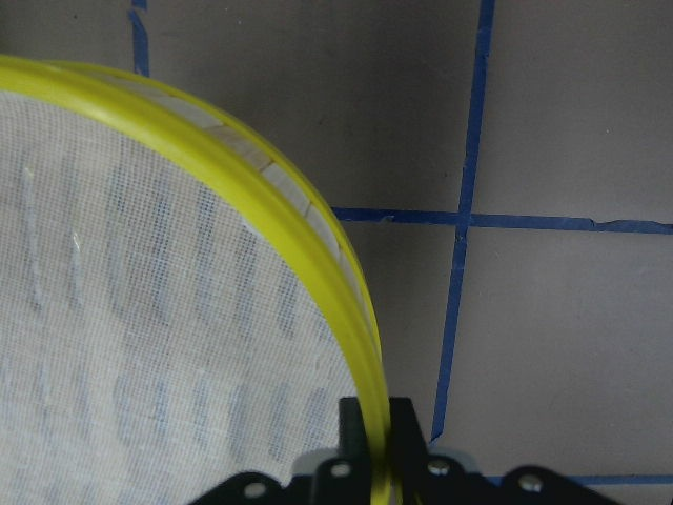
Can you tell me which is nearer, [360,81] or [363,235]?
[360,81]

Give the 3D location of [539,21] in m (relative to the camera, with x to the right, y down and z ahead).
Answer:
(0.142, -0.163, 0.343)

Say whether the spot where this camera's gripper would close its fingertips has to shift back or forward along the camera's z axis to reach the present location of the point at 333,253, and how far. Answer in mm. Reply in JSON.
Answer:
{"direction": "back", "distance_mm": 29}

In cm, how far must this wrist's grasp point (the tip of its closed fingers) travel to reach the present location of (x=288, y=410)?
7.0

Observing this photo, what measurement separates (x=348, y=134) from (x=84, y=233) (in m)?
0.201

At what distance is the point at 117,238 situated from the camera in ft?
0.692

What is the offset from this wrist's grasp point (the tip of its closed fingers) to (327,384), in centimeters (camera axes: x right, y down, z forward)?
(-1.6, -0.3, 4.3)

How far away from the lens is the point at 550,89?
1.166ft

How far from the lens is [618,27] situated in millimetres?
347

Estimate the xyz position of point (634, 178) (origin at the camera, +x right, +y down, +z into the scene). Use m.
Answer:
(0.228, -0.057, 0.376)

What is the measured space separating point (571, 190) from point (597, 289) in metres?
0.087

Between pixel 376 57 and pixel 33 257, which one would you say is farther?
pixel 376 57

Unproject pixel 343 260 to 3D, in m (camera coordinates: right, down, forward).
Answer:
(0.001, 0.002, 0.138)

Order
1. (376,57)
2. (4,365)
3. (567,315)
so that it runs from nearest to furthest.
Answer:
(4,365) → (376,57) → (567,315)

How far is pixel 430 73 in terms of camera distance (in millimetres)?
348

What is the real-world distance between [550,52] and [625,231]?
0.153 m

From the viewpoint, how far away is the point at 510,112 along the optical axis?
1.174 feet

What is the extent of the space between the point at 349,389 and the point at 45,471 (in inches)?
6.18

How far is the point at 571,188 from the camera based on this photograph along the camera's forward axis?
0.375 metres

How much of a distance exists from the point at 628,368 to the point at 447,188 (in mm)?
229

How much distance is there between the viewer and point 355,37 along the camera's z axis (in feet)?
1.111

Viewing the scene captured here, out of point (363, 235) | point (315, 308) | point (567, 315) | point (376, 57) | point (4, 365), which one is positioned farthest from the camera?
point (567, 315)

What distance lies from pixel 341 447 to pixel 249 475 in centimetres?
2.8

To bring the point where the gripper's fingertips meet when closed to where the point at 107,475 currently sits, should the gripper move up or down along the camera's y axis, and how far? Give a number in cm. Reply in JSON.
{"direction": "down", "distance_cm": 4.8}

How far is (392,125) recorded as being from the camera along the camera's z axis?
1.166 feet

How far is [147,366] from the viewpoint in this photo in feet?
0.747

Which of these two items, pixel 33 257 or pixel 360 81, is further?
pixel 360 81
